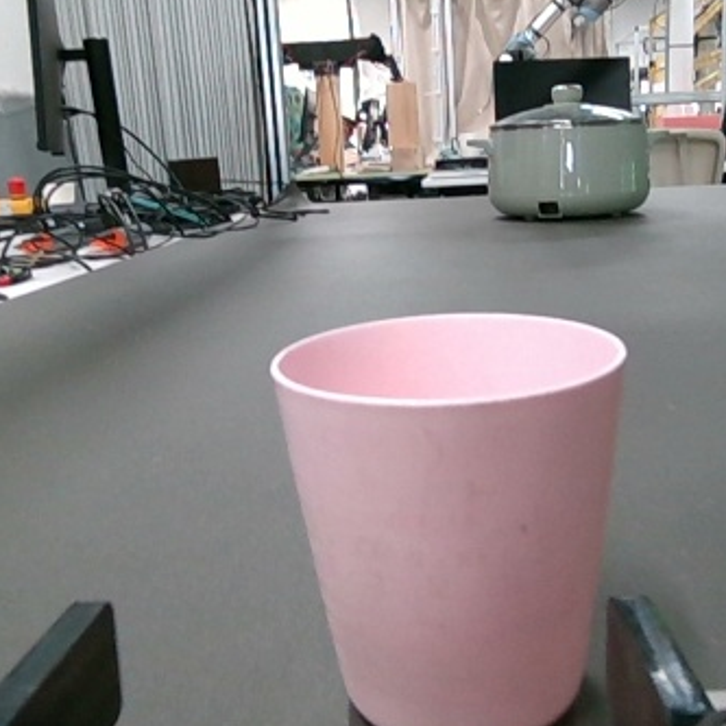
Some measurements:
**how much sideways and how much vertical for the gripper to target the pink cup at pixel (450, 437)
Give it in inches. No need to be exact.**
Right: 1 inch, then up: 2 inches

